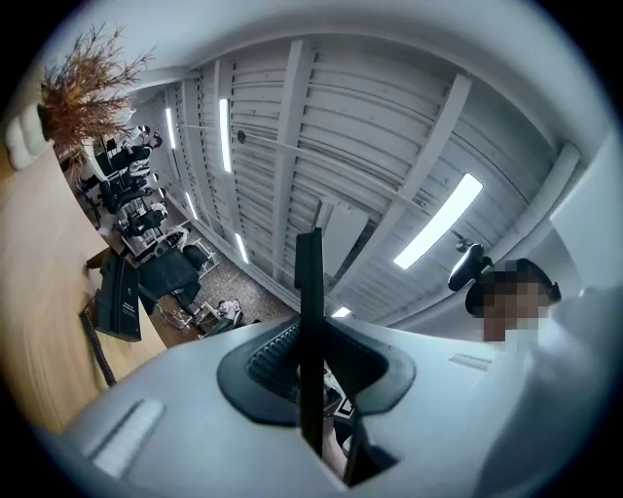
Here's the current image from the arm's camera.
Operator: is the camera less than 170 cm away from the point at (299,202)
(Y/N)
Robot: N.
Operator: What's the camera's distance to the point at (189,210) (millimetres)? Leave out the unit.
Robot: 4926
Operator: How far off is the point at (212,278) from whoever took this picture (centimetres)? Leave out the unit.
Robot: 417.7
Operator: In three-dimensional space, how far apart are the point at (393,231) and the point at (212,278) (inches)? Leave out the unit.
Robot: 198.5
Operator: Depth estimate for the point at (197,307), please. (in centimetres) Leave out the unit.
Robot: 338.9
